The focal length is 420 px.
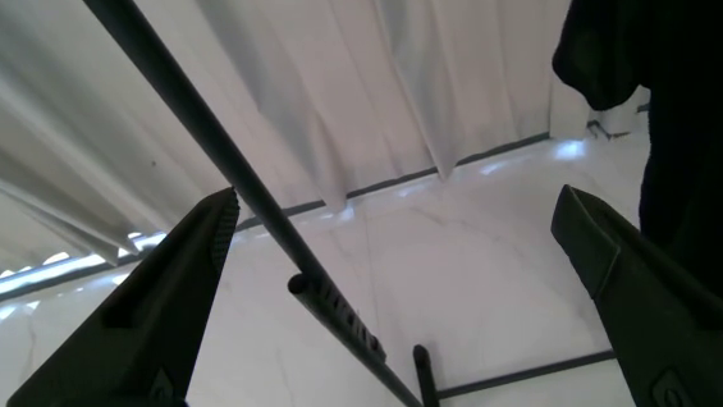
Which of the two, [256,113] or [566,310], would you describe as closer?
[566,310]

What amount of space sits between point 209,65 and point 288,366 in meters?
0.84

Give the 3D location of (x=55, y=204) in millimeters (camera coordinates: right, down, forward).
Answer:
(-1040, 2, 1392)

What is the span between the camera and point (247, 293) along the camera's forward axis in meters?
1.37

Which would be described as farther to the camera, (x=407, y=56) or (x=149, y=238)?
(x=149, y=238)

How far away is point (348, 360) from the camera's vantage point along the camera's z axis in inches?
44.18

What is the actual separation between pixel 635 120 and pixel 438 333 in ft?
2.97

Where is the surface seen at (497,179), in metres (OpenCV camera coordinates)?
(0.440, -0.076, 1.345)

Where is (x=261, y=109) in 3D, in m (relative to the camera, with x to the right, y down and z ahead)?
(-0.284, -0.267, 1.180)

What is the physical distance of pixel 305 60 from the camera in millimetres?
1128

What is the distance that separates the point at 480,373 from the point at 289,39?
3.173ft

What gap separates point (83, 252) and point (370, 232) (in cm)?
115.7

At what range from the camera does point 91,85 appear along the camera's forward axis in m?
1.08

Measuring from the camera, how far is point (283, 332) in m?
1.24

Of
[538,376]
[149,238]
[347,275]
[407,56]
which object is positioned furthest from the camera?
[149,238]

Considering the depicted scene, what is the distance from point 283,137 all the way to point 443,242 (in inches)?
22.89

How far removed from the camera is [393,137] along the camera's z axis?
1354 millimetres

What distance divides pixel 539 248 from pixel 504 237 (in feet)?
0.33

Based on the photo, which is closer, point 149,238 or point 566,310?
point 566,310

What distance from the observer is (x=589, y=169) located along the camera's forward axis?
49.51 inches

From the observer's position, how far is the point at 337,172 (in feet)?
4.61

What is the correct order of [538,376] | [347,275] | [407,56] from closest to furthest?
[538,376] < [407,56] < [347,275]

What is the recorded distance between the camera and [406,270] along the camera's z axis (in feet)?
4.08
